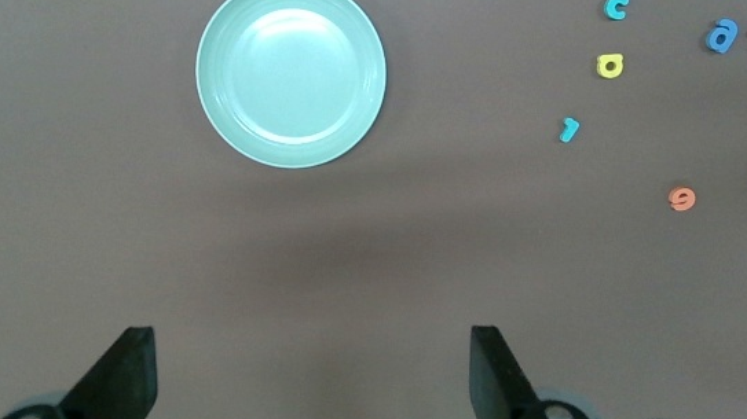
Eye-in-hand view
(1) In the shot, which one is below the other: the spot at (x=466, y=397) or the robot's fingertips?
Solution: the spot at (x=466, y=397)
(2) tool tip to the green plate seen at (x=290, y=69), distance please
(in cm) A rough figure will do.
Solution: 43 cm
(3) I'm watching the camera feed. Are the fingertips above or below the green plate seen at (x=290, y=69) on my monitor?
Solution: below
